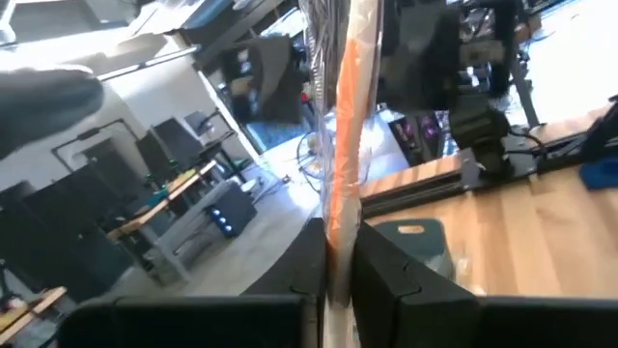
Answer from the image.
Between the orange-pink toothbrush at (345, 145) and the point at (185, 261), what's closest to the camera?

orange-pink toothbrush at (345, 145)

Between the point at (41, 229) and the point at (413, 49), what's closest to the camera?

point at (413, 49)

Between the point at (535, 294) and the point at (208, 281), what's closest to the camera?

point at (535, 294)

